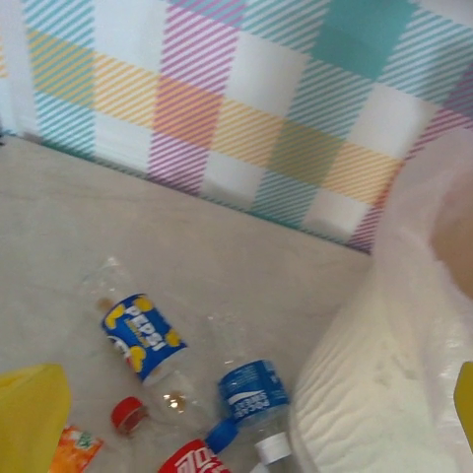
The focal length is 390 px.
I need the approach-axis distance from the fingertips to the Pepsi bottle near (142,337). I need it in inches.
9.0 inches

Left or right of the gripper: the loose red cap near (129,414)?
left

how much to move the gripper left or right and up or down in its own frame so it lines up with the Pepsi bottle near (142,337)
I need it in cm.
11.3 centimetres left, 18.0 centimetres down

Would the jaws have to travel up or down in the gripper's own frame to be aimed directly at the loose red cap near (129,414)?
down

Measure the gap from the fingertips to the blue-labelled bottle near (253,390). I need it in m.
0.299 metres

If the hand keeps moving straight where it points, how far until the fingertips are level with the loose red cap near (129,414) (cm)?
18.0 centimetres

